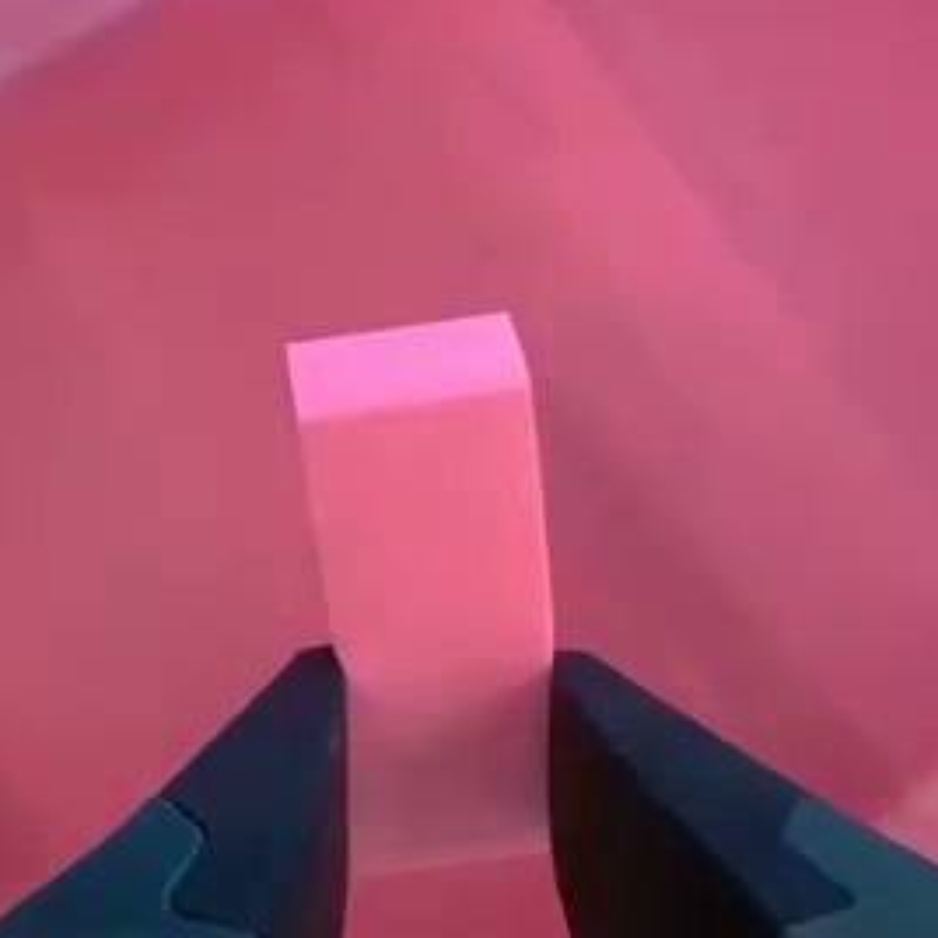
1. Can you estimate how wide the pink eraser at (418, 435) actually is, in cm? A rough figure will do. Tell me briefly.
The span of the pink eraser at (418, 435) from edge to edge is 2 centimetres.
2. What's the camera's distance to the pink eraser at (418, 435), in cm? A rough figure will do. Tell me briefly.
From the lens, the pink eraser at (418, 435) is about 9 centimetres away.
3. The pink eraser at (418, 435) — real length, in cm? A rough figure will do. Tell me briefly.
The maximum extent of the pink eraser at (418, 435) is roughly 5 centimetres.
